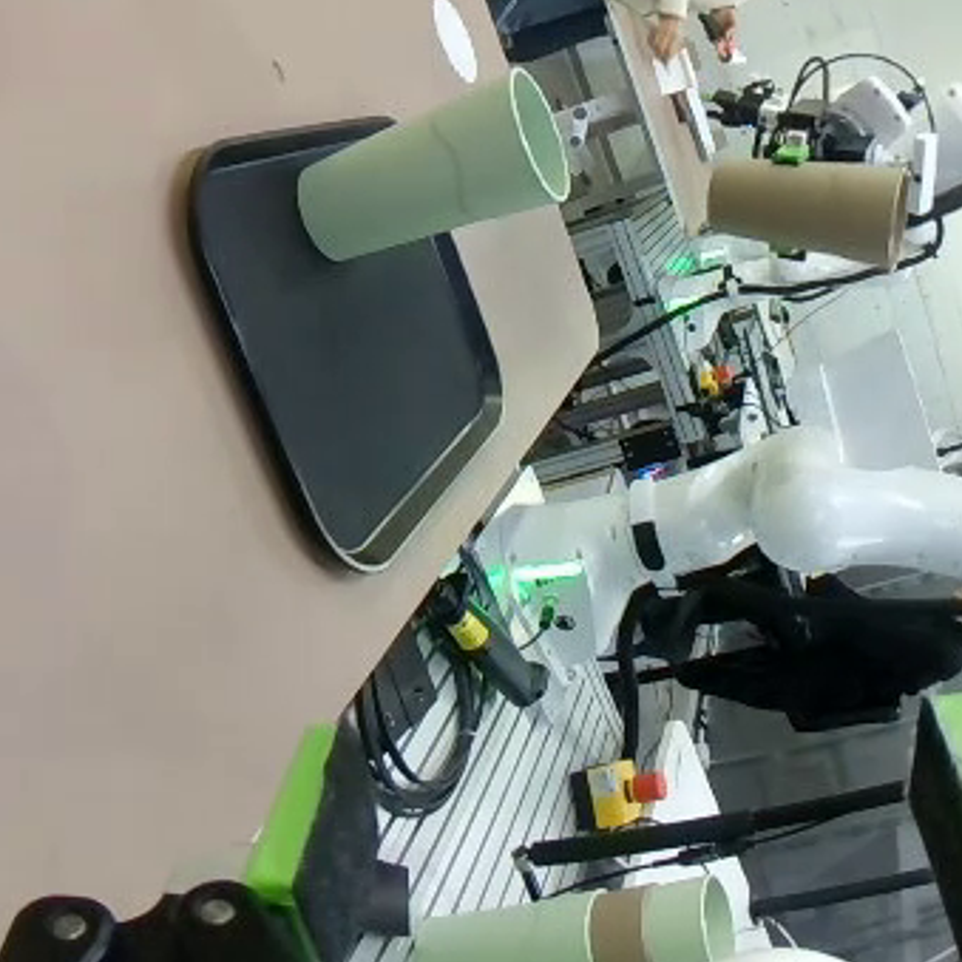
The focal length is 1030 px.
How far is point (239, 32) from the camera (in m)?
0.61
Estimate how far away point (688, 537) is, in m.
1.09
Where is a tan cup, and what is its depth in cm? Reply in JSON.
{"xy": [832, 208], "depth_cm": 80.6}
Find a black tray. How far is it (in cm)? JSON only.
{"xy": [361, 356], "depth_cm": 65.8}
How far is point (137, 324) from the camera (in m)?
0.46
